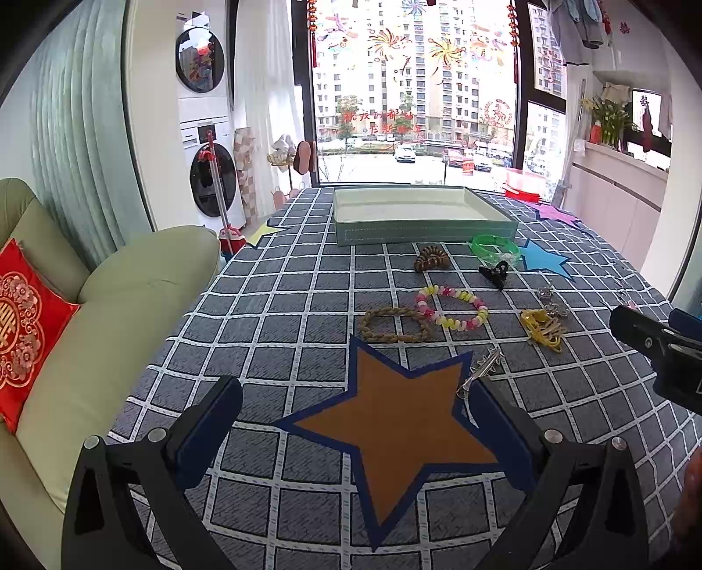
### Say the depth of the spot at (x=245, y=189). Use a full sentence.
The distance from the camera to the spot at (x=245, y=189) is 1.82 metres.

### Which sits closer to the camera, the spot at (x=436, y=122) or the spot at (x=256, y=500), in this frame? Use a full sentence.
From the camera's viewpoint, the closer of the spot at (x=436, y=122) and the spot at (x=256, y=500) is the spot at (x=256, y=500).

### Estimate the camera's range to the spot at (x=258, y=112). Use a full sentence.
In camera coordinates, the spot at (x=258, y=112) has a depth of 1.62 metres.

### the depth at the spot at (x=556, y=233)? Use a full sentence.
The distance between the lens and the spot at (x=556, y=233) is 0.42 metres.

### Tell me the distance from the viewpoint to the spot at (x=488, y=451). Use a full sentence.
Looking through the camera, the spot at (x=488, y=451) is about 0.14 metres away.

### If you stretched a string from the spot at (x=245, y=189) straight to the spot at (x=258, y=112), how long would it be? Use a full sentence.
The Euclidean distance from the spot at (x=245, y=189) to the spot at (x=258, y=112) measures 0.65 metres.

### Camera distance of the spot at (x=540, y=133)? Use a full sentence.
From the lens, the spot at (x=540, y=133) is about 1.57 metres away.

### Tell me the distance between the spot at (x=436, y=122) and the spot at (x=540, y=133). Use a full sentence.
The spot at (x=436, y=122) and the spot at (x=540, y=133) sit about 0.95 metres from each other.

